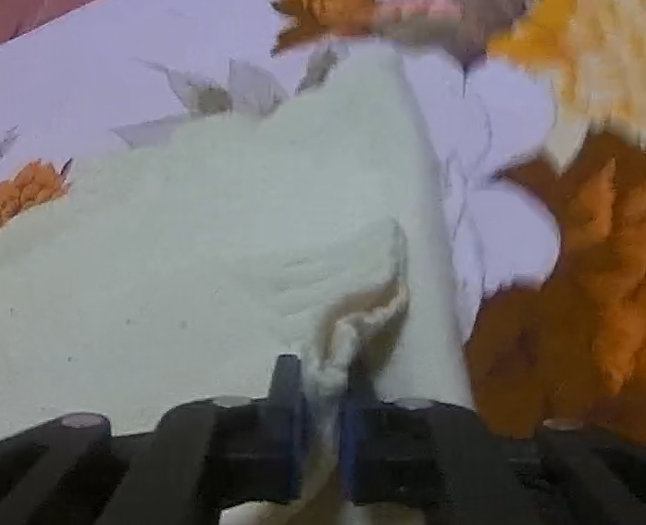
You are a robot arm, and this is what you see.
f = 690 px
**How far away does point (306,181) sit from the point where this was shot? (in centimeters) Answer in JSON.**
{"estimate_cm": 22.4}

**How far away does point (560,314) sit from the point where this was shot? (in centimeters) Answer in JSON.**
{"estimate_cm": 16.8}

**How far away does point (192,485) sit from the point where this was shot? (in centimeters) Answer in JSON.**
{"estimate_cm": 7.7}

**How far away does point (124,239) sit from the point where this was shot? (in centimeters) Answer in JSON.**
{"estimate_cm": 23.8}

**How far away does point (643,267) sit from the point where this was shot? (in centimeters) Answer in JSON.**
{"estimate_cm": 16.7}

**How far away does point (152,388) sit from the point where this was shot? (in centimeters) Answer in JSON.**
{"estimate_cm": 17.4}

